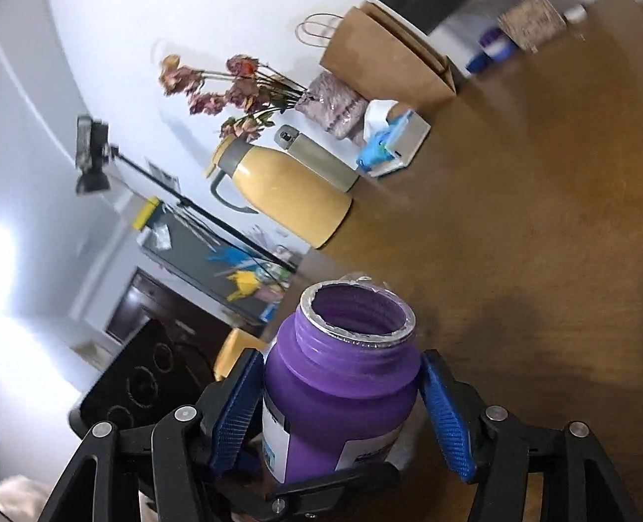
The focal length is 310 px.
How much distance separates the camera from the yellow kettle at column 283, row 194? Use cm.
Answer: about 60.3 centimetres
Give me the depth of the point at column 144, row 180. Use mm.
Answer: about 2406 millimetres
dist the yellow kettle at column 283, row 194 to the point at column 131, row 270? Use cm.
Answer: about 378.3 centimetres
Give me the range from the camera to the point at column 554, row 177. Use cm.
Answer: about 17.4 centimetres
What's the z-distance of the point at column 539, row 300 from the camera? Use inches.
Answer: about 5.6 inches
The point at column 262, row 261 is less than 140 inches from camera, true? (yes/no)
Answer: yes
